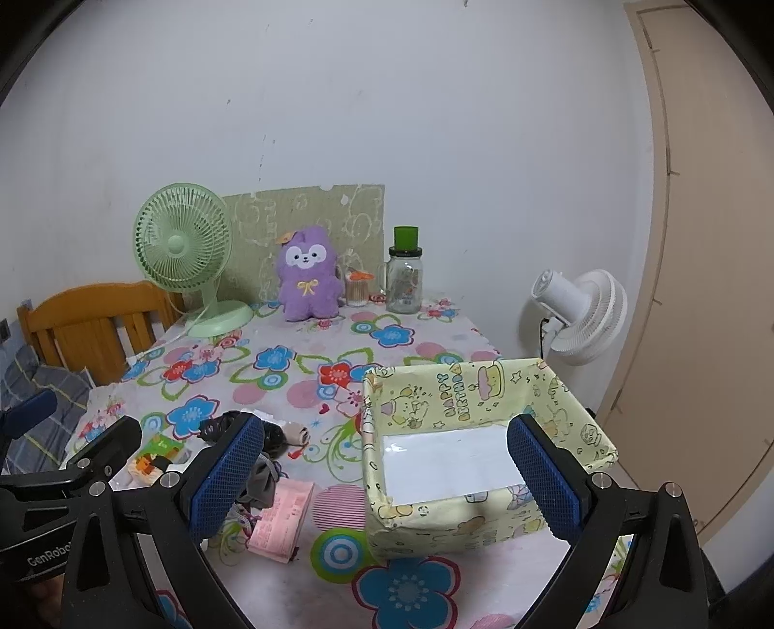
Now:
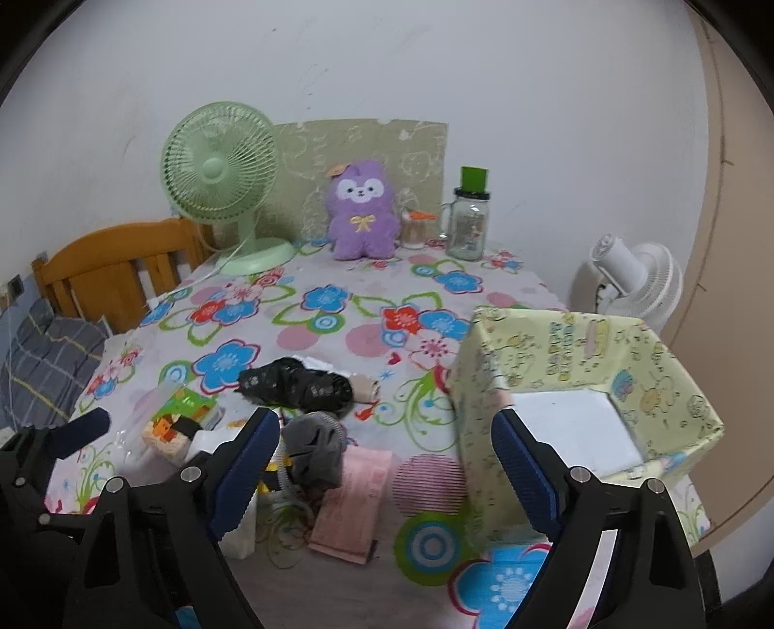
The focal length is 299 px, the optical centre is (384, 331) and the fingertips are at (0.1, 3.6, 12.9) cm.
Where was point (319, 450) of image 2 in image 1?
[250, 477]
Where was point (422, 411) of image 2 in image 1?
[341, 450]
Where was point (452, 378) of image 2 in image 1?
[363, 424]
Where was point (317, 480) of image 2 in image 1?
[253, 500]
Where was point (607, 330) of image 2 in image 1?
[499, 373]
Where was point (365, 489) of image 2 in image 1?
[289, 509]
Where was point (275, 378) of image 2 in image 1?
[225, 426]
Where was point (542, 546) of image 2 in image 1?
[436, 559]
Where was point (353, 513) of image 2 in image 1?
[280, 526]
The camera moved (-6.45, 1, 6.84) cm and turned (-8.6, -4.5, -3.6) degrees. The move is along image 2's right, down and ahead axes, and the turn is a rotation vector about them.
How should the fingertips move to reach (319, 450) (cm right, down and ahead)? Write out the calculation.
Match in image 1: (250, 477)
Lens distortion: too large to triangulate
Estimated depth ≈ 18.1 cm
Right of the camera ≈ -4.3 cm
Down from the camera ≈ 7.8 cm
From the fingertips = (right, down, depth) - fingertips = (-4.3, 7.8, 18.1) - (0.1, 3.6, 12.9) = (-4.4, 4.2, 5.2) cm
Would closing now pinch that exact spot? no
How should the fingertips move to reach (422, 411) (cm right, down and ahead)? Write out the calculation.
Match in image 1: (341, 450)
Lens distortion: too large to triangulate
Estimated depth ≈ 26.6 cm
Right of the camera ≈ 3.5 cm
Down from the camera ≈ 7.3 cm
From the fingertips = (right, down, depth) - fingertips = (3.5, 7.3, 26.6) - (0.1, 3.6, 12.9) = (3.4, 3.7, 13.7) cm
Would closing now pinch that exact spot? no
